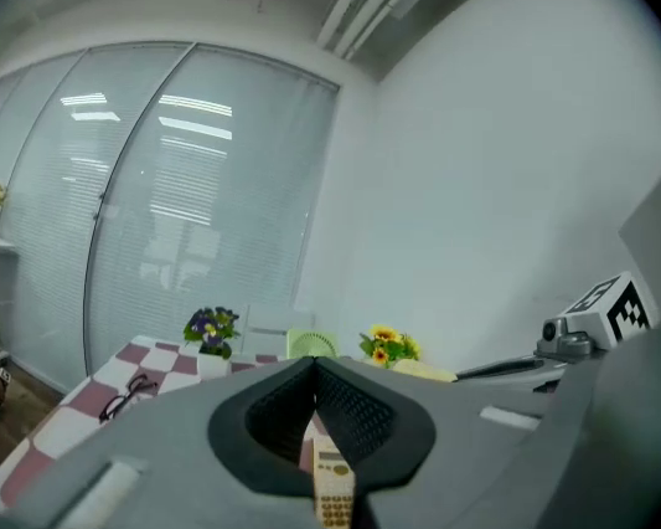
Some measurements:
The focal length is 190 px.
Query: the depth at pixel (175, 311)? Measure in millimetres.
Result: 669 millimetres from the camera.
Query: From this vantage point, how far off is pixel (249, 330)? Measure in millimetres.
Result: It's about 758 millimetres away.
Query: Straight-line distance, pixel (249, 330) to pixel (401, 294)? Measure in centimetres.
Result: Just about 64.8 centimetres.
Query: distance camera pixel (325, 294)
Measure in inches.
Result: It's roughly 38.0 inches from the lens.
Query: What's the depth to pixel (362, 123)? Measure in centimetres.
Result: Somewhere near 110.1 centimetres.
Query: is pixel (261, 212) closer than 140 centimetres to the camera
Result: yep
